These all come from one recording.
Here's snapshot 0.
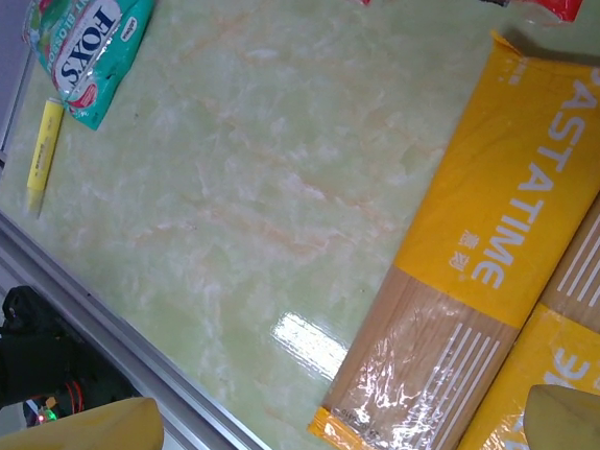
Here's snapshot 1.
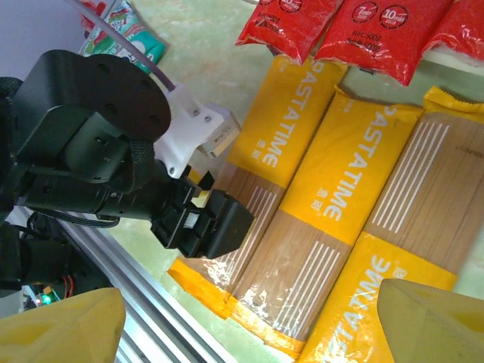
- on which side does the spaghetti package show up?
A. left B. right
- B
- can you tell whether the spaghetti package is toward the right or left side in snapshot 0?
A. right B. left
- A
